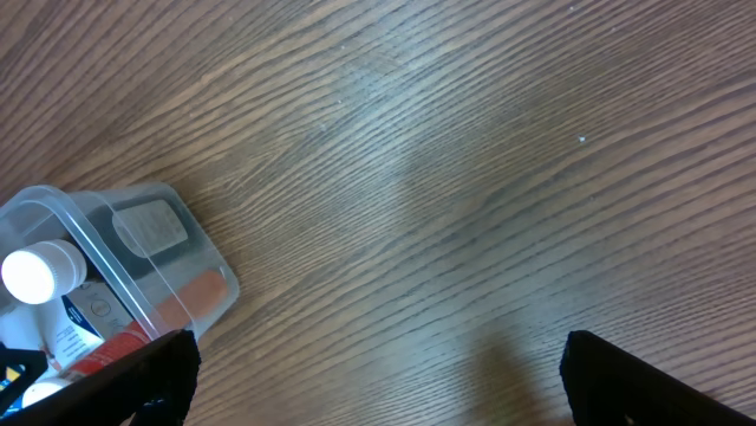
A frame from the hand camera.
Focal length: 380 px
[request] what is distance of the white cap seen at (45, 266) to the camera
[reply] 19.3 cm
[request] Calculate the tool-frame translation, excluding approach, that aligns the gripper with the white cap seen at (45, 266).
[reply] 16.8 cm left / 3.4 cm down
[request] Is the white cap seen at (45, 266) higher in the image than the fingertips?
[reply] yes
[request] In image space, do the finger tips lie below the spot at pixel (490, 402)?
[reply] no
